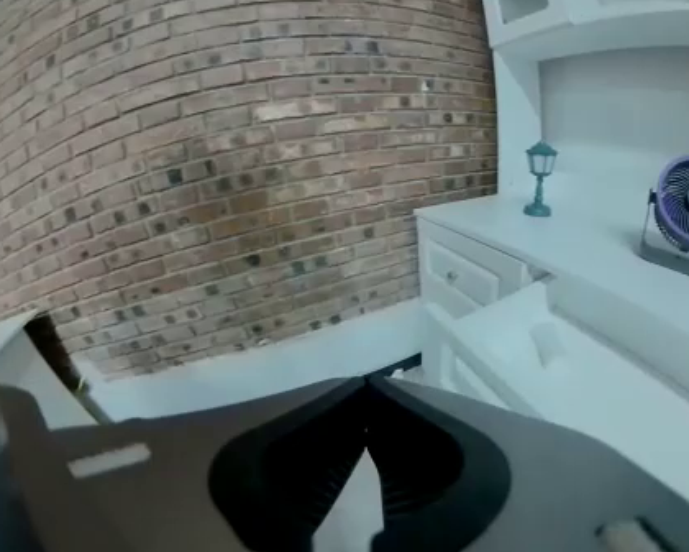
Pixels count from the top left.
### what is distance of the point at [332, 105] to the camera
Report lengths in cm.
63.3 centimeters.

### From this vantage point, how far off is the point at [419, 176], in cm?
80.0 centimeters.

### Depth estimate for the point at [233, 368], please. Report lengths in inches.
35.4 inches.

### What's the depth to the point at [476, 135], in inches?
30.9 inches.

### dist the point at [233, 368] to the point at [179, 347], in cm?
21.4 centimeters.

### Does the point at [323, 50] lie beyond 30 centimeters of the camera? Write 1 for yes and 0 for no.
1

